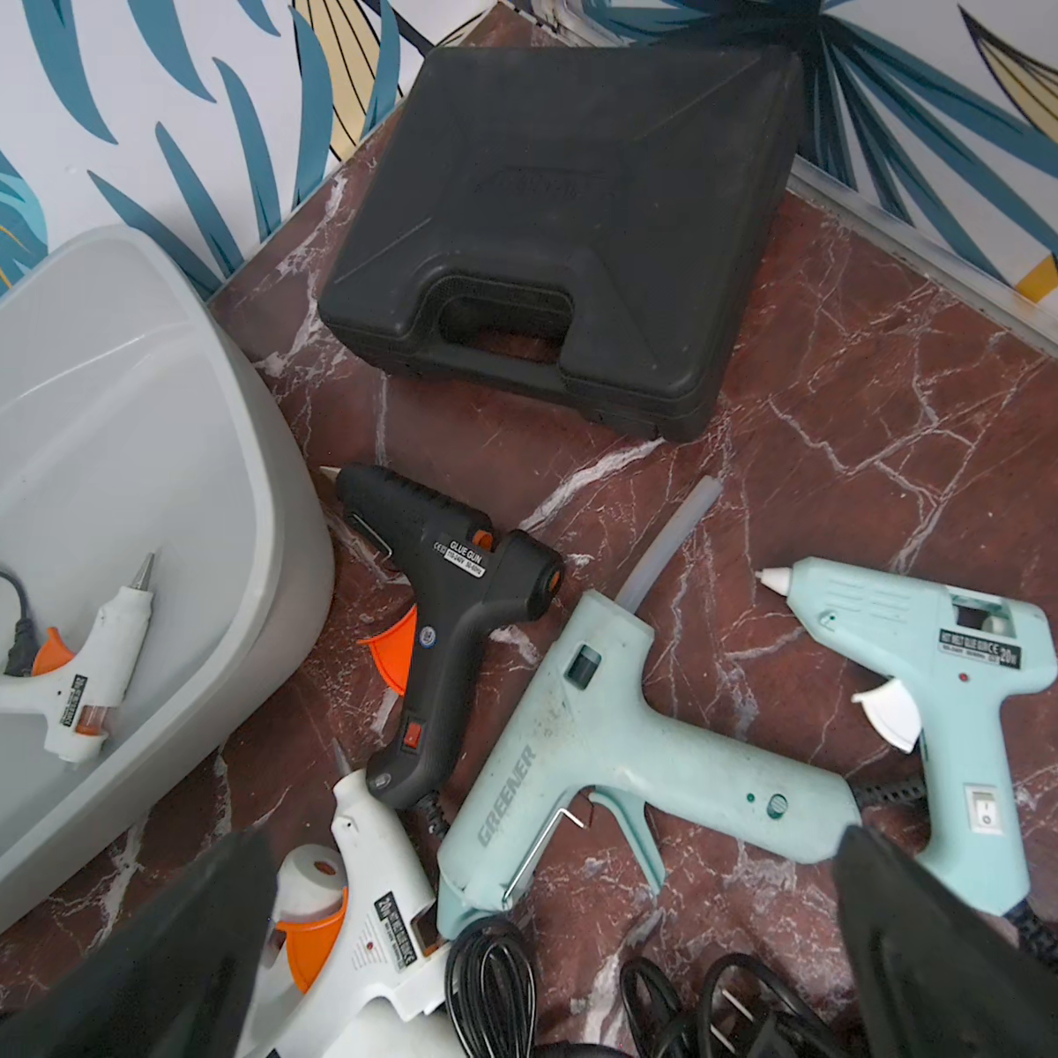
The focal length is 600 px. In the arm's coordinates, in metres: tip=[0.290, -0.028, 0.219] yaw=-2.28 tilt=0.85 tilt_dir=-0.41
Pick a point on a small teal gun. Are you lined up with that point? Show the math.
Small teal gun: at (945, 659)
Where the gripper would land if lowered straight down: (683, 789)
Gap right in the picture ≈ 0.107 m
Gap up in the picture ≈ 0.049 m
Picture right, in the arm's axes = (cos(yaw), sin(yaw)) = (cos(-2.28), sin(-2.28)) = (-0.651, -0.759)
Picture up, in the arm's axes = (-sin(yaw), cos(yaw)) = (0.759, -0.651)
Move = gap right × picture right + gap up × picture up = 0.107 × (-0.651, -0.759) + 0.049 × (0.759, -0.651) = (-0.032, -0.113) m
Goal = tip + move = (0.290, -0.028) + (-0.032, -0.113) = (0.258, -0.141) m
Length of the move = √((-0.032)² + (-0.113)²) = 0.117 m
Lined up (within 0.02 m)? 0.117 ≥ 0.02, so no
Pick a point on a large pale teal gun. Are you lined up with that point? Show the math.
Large pale teal gun: at (614, 733)
Where the gripper would land if lowered straight down: (683, 789)
Gap right in the picture ≈ -0.028 m
Gap up in the picture ≈ 0.021 m
Picture right, in the arm's axes = (cos(yaw), sin(yaw)) = (cos(-2.28), sin(-2.28)) = (-0.651, -0.759)
Picture up, in the arm's axes = (-sin(yaw), cos(yaw)) = (0.759, -0.651)
Move = gap right × picture right + gap up × picture up = -0.028 × (-0.651, -0.759) + 0.021 × (0.759, -0.651) = (0.034, 0.008) m
Goal = tip + move = (0.290, -0.028) + (0.034, 0.008) = (0.324, -0.020) m
Length of the move = √(0.034² + 0.008²) = 0.035 m
Lined up (within 0.02 m)? 0.035 ≥ 0.02, so no
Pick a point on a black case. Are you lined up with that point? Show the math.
Black case: at (569, 230)
Where the gripper would land if lowered straight down: (683, 789)
Gap right in the picture ≈ -0.036 m
Gap up in the picture ≈ 0.247 m
Picture right, in the arm's axes = (cos(yaw), sin(yaw)) = (cos(-2.28), sin(-2.28)) = (-0.651, -0.759)
Picture up, in the arm's axes = (-sin(yaw), cos(yaw)) = (0.759, -0.651)
Move = gap right × picture right + gap up × picture up = -0.036 × (-0.651, -0.759) + 0.247 × (0.759, -0.651) = (0.211, -0.133) m
Goal = tip + move = (0.290, -0.028) + (0.211, -0.133) = (0.501, -0.161) m
Length of the move = √(0.211² + (-0.133)²) = 0.249 m
Lined up (within 0.02 m)? 0.249 ≥ 0.02, so no
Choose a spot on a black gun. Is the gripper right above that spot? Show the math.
Black gun: at (450, 587)
Where the gripper would land if lowered straight down: (683, 789)
Gap right in the picture ≈ -0.114 m
Gap up in the picture ≈ 0.088 m
Picture right, in the arm's axes = (cos(yaw), sin(yaw)) = (cos(-2.28), sin(-2.28)) = (-0.651, -0.759)
Picture up, in the arm's axes = (-sin(yaw), cos(yaw)) = (0.759, -0.651)
Move = gap right × picture right + gap up × picture up = -0.114 × (-0.651, -0.759) + 0.088 × (0.759, -0.651) = (0.141, 0.029) m
Goal = tip + move = (0.290, -0.028) + (0.141, 0.029) = (0.431, 0.001) m
Length of the move = √(0.141² + 0.029²) = 0.144 m
Lined up (within 0.02 m)? 0.144 ≥ 0.02, so no
